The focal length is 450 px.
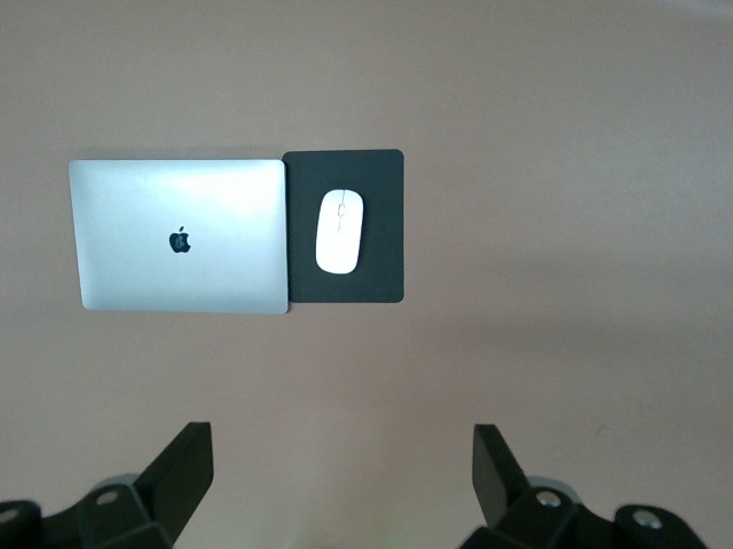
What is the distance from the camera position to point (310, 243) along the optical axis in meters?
0.612

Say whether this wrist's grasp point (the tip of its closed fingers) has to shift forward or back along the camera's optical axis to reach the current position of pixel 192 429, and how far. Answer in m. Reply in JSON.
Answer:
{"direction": "back", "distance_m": 0.021}

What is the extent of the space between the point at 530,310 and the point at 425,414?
8.32 inches

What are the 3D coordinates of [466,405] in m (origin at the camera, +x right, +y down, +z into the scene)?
(0.139, 0.182, 0.639)

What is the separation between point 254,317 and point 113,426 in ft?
0.933

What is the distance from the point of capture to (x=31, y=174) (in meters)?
0.615

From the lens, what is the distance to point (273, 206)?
1.959 ft

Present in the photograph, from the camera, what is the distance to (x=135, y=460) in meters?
0.677

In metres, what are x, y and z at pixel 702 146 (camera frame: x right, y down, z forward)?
(0.431, -0.172, 0.570)

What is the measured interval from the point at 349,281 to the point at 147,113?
356 millimetres

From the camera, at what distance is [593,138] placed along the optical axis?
0.575 meters

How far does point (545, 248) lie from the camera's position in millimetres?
599

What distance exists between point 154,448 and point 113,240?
319 mm

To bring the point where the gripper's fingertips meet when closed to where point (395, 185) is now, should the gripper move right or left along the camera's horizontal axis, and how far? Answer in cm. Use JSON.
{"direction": "right", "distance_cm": 4.5}

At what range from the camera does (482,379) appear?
2.073 ft

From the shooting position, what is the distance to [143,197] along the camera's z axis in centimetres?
60.8

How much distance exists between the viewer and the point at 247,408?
65.5cm

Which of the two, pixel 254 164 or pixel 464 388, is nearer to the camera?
pixel 254 164

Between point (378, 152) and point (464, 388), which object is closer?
point (378, 152)

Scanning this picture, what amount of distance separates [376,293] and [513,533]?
20.95 inches

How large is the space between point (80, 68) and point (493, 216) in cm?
58.8

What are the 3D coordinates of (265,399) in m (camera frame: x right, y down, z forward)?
(-0.154, 0.177, 0.651)

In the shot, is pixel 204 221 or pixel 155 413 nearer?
pixel 204 221

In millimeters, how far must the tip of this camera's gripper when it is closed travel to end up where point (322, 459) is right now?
543

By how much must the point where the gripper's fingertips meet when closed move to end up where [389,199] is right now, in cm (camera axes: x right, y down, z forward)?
(3.7, -17.0, 43.5)
